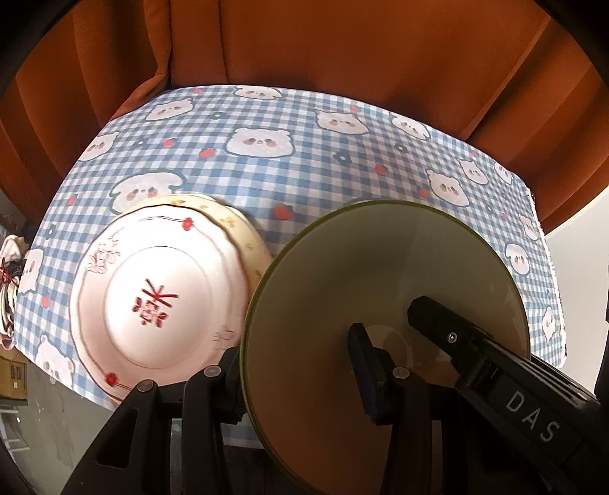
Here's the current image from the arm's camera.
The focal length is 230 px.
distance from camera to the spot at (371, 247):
11.1 cm.
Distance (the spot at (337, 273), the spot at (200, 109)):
41.8 cm.
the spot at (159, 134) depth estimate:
28.7 cm.
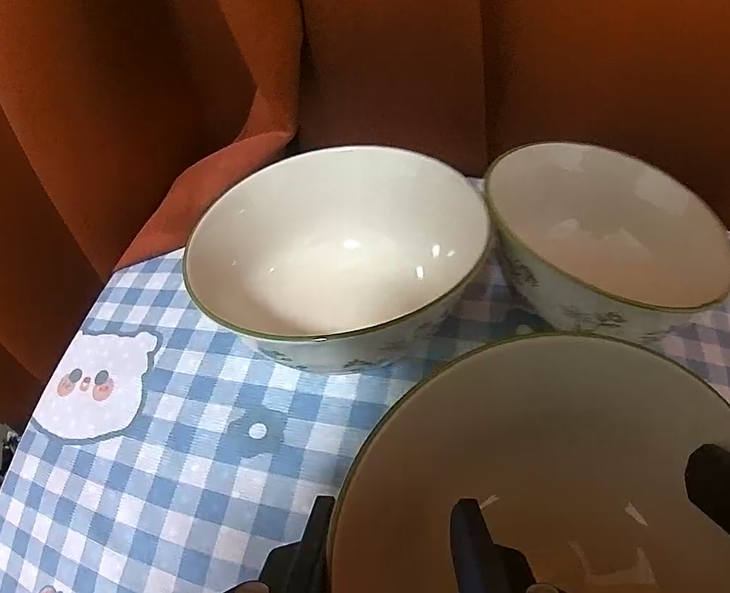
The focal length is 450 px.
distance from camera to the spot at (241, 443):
19.2 cm.
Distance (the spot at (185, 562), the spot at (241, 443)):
6.1 cm.
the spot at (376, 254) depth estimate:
22.6 cm.
